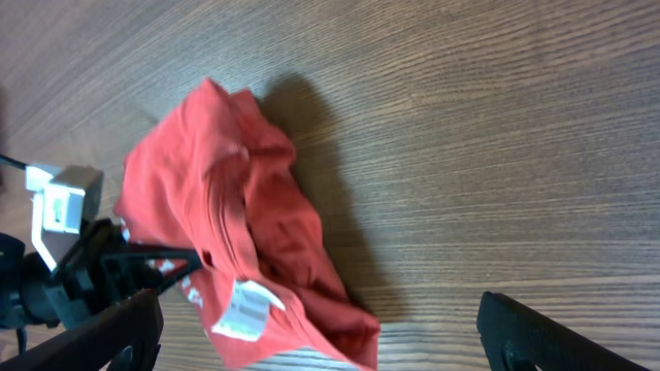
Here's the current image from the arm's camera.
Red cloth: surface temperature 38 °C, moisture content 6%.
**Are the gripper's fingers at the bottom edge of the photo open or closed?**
The gripper is open, with its two fingers wide apart.

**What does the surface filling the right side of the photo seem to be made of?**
Wood, or something with a wood-grain look

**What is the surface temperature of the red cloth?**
38 °C

**what is distance of the point at pixel x=238, y=237 to the camera**
225 millimetres

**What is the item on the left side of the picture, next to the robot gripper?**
A crumpled red cloth

